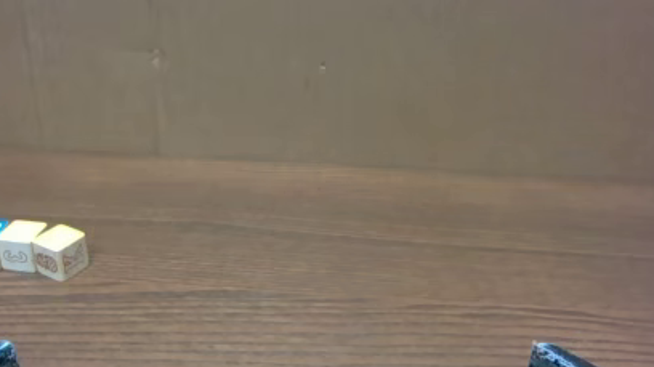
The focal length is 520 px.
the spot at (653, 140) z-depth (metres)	0.644
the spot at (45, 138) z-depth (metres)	0.622
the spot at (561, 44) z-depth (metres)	0.590
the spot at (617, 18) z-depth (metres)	0.580
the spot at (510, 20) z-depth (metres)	0.577
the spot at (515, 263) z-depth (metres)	0.476
